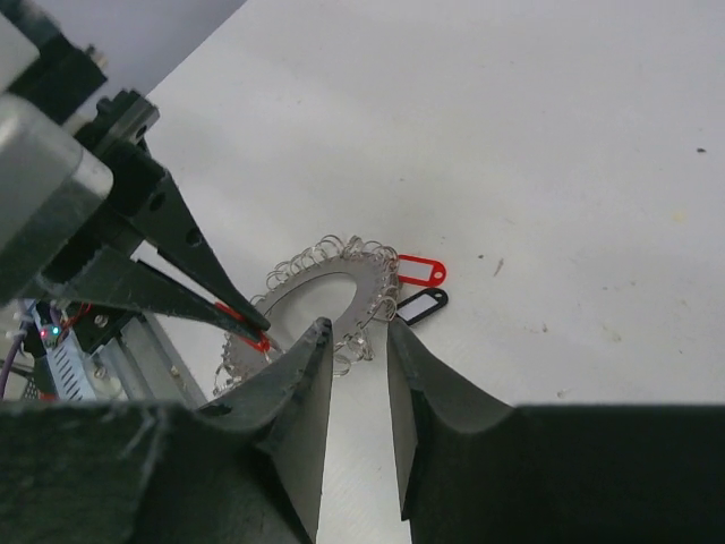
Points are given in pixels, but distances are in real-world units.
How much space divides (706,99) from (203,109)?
0.541m

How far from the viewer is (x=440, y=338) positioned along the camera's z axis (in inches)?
12.41

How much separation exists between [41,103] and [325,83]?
0.456m

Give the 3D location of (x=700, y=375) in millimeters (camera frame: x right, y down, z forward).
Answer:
(190, 57, 246)

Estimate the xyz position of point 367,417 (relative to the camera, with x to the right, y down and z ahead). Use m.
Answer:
(0.002, 0.100, 0.309)

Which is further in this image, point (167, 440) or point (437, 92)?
point (437, 92)

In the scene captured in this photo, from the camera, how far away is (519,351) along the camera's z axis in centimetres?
29.0

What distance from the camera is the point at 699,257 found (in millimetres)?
274

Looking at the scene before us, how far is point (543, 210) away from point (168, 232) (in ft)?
0.874

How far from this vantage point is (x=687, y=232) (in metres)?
0.283

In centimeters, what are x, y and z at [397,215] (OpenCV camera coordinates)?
(2.8, -5.1, 37.9)

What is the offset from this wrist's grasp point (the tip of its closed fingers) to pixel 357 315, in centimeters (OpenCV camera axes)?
(-0.3, 0.9, 14.6)

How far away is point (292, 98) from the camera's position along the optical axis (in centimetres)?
51.6

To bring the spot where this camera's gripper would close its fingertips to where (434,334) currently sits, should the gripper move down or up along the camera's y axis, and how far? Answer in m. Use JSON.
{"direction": "down", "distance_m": 0.025}

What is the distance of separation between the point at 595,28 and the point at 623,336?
287 millimetres

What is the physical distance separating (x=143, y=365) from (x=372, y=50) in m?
0.415

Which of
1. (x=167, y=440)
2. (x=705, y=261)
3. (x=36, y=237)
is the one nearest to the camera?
(x=167, y=440)

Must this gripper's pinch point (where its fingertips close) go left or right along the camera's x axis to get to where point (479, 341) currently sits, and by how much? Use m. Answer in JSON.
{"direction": "right", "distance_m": 0.081}

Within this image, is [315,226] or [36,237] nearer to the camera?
[36,237]

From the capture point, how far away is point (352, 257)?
353 millimetres

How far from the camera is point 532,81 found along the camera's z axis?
1.276 ft

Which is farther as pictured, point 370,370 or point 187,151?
point 187,151

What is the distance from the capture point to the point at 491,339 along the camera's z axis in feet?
0.987

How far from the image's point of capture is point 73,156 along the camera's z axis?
9.2 centimetres

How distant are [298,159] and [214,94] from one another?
0.721 feet

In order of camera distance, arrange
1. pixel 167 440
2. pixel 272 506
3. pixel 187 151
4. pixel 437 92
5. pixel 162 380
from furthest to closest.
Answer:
pixel 187 151
pixel 437 92
pixel 162 380
pixel 272 506
pixel 167 440

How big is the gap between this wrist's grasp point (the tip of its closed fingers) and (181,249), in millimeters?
82
